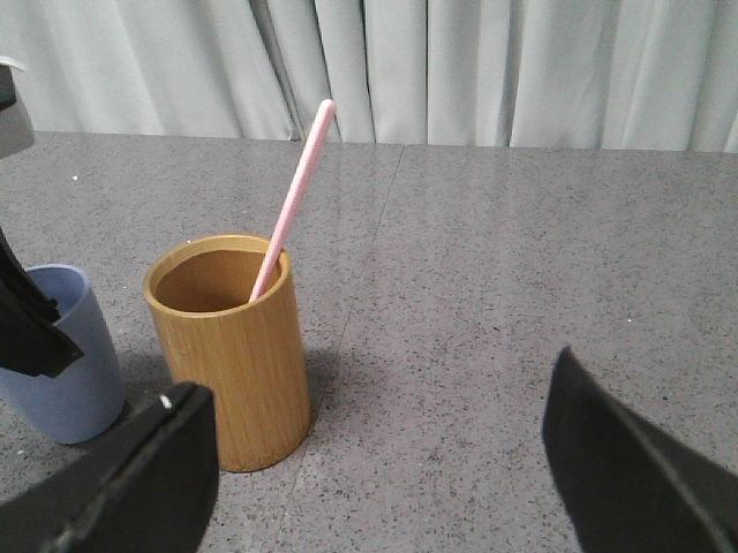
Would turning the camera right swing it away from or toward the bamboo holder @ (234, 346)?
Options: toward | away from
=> away from
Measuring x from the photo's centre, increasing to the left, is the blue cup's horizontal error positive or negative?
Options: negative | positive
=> positive
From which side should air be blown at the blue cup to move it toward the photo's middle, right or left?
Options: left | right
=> left
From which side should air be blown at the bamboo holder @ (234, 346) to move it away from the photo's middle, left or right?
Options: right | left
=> right
